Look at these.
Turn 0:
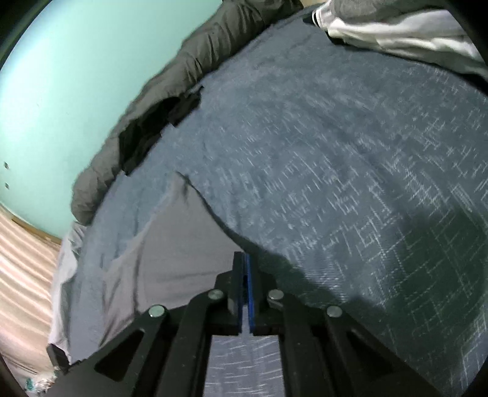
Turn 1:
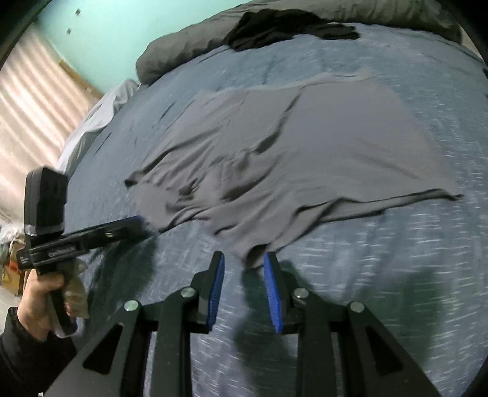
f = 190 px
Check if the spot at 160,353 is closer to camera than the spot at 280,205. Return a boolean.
true
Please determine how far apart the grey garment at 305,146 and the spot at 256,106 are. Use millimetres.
107
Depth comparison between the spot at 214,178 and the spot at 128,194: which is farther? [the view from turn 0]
spot at 128,194
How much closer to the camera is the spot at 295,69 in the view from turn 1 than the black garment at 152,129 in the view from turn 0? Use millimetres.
339
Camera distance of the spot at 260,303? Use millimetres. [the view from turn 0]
75
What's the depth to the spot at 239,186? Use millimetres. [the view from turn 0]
195
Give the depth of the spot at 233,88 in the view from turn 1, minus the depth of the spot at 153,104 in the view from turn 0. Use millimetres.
-275
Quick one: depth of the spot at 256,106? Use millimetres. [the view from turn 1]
225
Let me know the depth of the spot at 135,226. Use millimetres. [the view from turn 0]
348
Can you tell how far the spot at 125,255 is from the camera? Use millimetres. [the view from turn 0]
308
